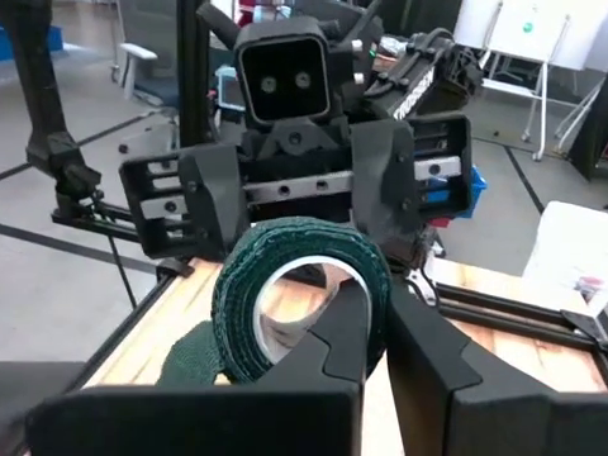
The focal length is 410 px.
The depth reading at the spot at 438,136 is 0.2 m.
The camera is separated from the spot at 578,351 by 0.6 m.
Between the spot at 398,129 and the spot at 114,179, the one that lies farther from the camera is the spot at 114,179.
